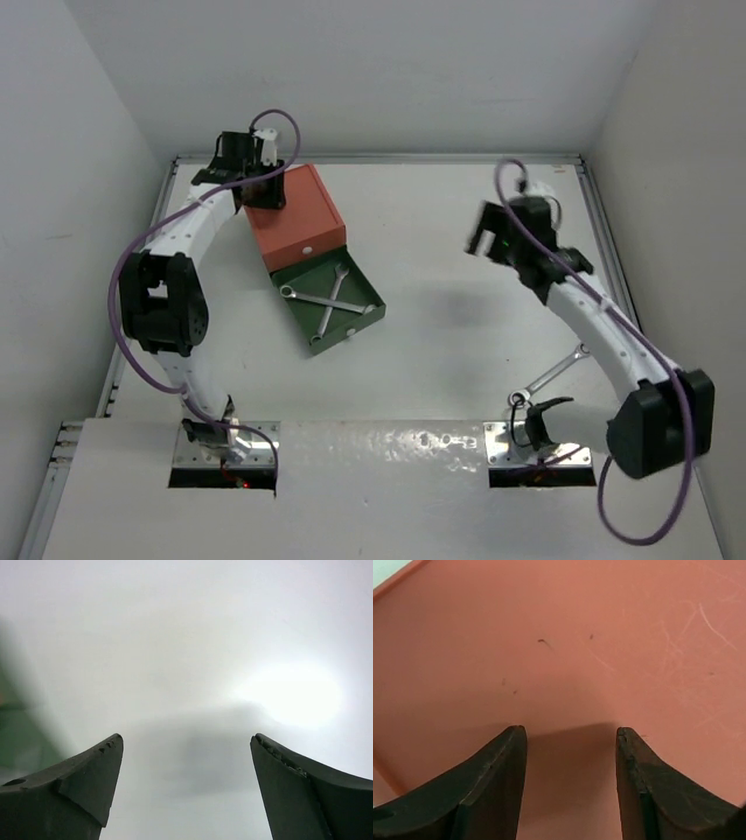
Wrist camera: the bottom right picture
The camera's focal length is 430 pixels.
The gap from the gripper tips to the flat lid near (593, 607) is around 4.5 centimeters.
